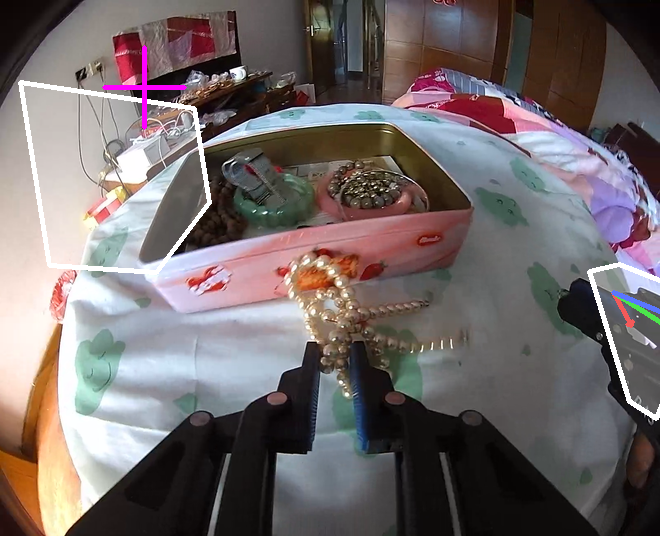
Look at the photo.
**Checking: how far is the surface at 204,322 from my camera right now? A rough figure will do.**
135 mm.

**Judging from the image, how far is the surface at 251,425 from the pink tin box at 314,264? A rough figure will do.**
85 mm.

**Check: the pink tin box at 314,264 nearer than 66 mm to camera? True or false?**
False.

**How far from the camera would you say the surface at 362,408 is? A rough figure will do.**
75 mm.

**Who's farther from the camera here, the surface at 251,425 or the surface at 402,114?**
The surface at 402,114.

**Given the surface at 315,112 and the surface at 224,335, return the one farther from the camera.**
The surface at 315,112.

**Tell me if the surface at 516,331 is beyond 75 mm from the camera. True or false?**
True.

